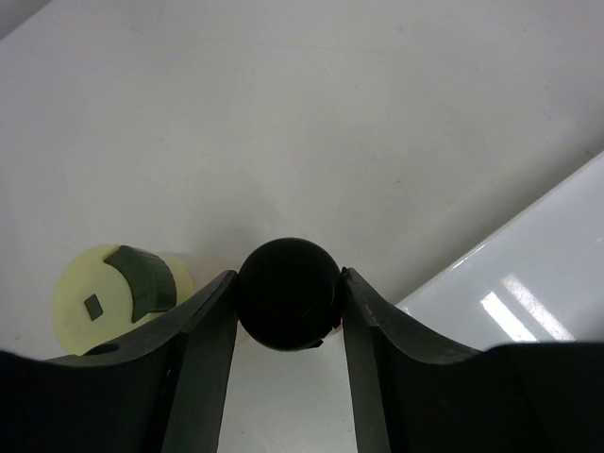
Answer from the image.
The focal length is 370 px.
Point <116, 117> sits 297 millimeters from the camera.
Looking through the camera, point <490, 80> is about 242 millimeters away.
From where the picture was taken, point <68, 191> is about 290 millimeters away.
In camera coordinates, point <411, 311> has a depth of 217 millimeters.
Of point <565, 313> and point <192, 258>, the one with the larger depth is point <192, 258>.
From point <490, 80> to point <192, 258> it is 231 millimeters.
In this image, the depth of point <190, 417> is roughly 84 millimeters.
